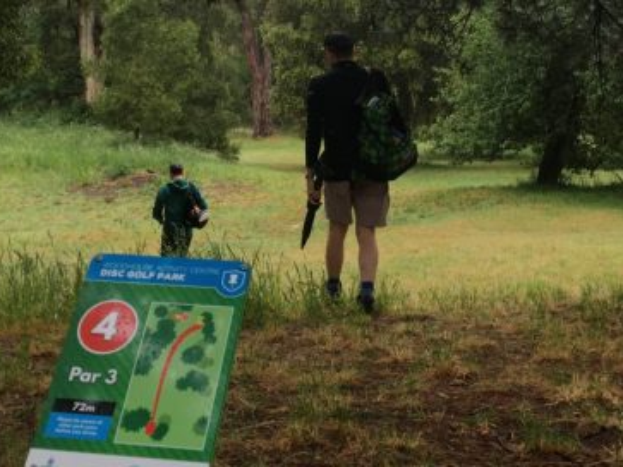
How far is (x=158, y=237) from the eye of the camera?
20369mm

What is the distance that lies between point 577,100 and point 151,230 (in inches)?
426

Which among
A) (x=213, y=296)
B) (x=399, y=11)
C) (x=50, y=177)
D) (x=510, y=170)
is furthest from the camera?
(x=510, y=170)

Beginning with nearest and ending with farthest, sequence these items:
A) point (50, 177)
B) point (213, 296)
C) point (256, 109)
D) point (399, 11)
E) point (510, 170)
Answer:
point (213, 296) < point (399, 11) < point (50, 177) < point (510, 170) < point (256, 109)

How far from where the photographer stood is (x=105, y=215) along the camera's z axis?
2481cm

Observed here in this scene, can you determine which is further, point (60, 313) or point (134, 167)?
point (134, 167)

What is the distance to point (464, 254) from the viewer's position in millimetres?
15973

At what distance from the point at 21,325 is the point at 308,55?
125 feet

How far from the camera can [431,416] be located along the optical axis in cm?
446

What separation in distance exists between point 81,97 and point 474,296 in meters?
41.3

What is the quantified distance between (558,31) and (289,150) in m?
46.3

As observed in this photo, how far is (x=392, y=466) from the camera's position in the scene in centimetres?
385

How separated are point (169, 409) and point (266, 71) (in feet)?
205

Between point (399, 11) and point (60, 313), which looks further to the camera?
point (399, 11)

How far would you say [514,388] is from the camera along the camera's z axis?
4.88 m

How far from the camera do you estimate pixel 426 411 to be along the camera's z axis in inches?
179

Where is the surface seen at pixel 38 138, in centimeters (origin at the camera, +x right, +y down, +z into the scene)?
(-940, -328, 3658)

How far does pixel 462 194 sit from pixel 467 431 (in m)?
21.6

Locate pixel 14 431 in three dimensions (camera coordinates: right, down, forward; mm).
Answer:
(-1207, 806, 4320)

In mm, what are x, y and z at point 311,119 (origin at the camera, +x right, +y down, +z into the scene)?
(1, -761, 7012)

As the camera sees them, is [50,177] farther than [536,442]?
Yes

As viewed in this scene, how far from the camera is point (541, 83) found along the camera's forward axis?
25.4m

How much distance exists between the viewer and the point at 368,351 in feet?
18.8
